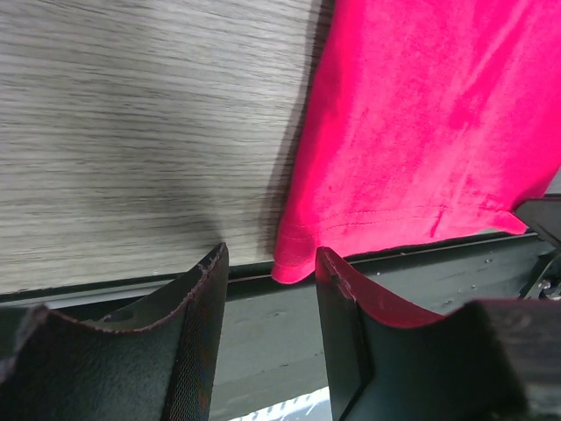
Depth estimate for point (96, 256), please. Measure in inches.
5.0 inches
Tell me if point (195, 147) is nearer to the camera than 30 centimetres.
Yes
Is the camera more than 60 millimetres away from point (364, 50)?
Yes
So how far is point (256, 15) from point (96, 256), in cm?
10.1 centimetres
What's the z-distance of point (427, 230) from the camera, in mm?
191 millimetres
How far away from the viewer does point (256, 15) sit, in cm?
10.8 centimetres
